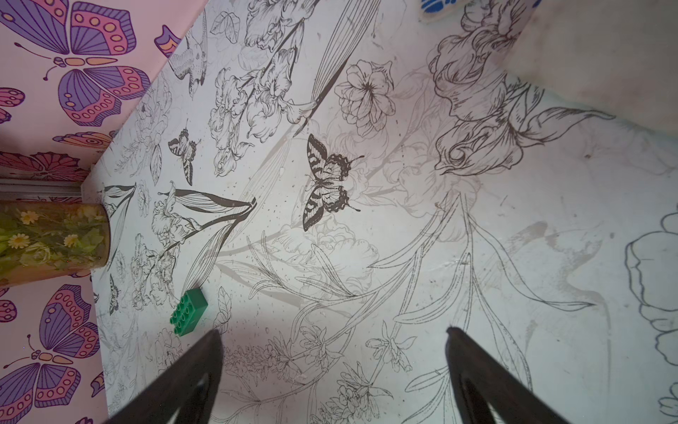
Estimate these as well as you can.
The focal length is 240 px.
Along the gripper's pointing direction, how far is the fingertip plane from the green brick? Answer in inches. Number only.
6.9

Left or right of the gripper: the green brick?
left

